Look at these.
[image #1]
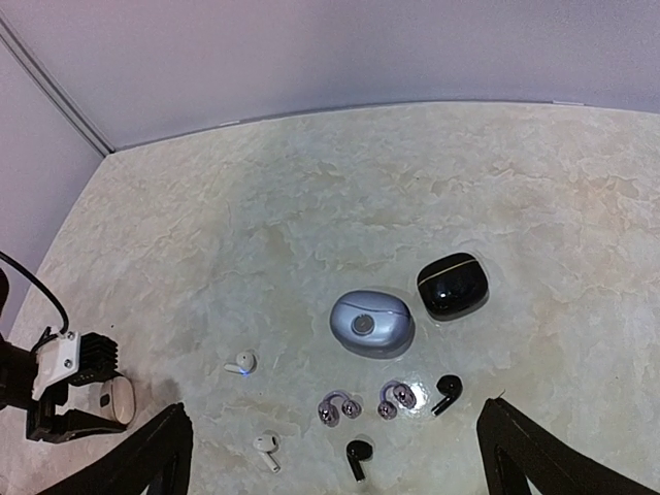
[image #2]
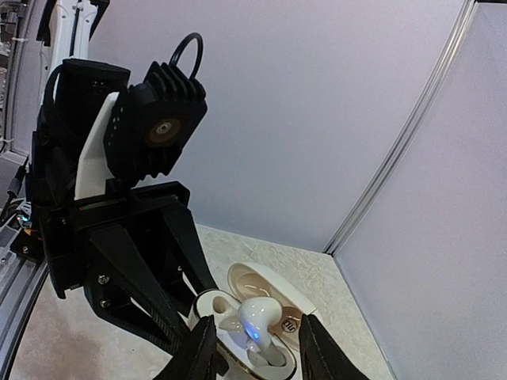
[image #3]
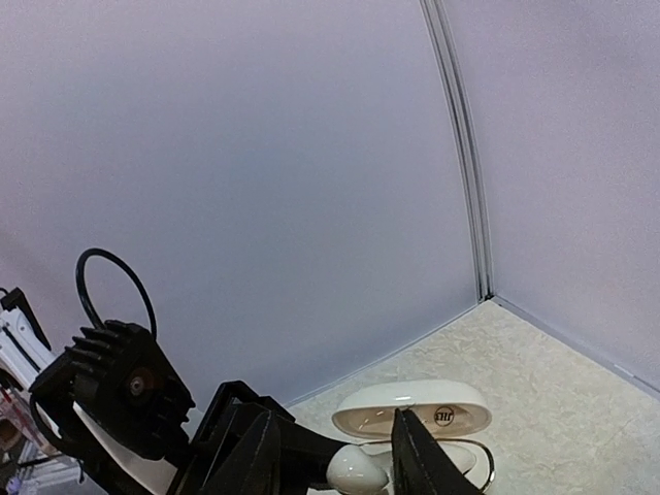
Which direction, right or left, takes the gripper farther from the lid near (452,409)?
left
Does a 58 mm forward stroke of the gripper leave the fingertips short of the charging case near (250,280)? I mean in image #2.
No
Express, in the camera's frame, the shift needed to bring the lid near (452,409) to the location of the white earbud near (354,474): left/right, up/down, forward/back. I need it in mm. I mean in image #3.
left: 31; down: 21; back: 2
